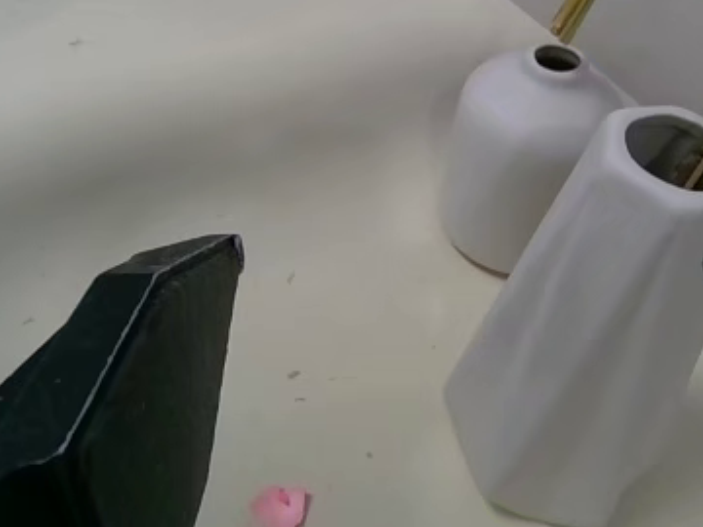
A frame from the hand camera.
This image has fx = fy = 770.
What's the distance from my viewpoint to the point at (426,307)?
roughly 31.2 centimetres

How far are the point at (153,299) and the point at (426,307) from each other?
roughly 24.1 centimetres

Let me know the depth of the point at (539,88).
roughly 28.1 centimetres

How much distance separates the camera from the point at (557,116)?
roughly 27.8 centimetres

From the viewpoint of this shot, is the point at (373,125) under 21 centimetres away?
no

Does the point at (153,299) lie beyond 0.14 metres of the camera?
no

